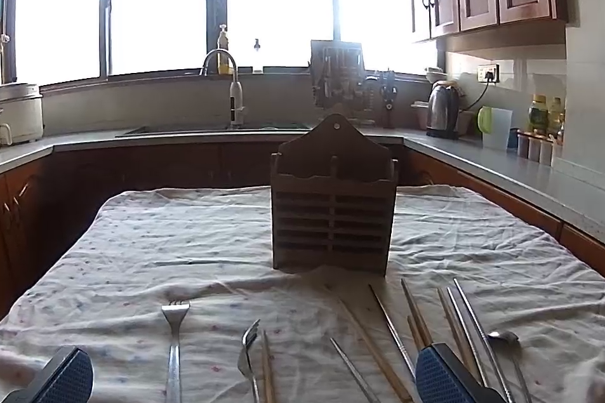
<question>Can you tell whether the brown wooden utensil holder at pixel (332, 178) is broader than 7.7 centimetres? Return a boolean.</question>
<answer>True</answer>
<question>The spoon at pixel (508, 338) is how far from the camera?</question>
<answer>About 30.4 centimetres</answer>
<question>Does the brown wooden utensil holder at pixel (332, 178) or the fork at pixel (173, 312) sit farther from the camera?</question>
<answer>The brown wooden utensil holder</answer>
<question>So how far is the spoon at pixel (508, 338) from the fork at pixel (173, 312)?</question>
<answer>About 32.5 centimetres</answer>
